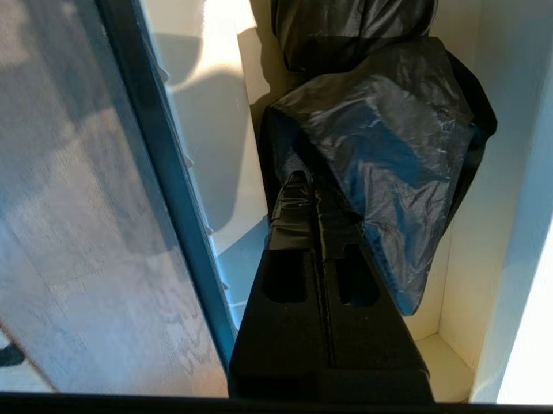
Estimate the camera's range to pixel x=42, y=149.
0.451 m

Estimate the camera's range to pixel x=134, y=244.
0.553 m

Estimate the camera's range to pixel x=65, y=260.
0.528 m

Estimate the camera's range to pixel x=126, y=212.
0.525 m

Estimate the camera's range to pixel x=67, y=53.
0.415 m

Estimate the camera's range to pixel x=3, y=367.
0.567 m

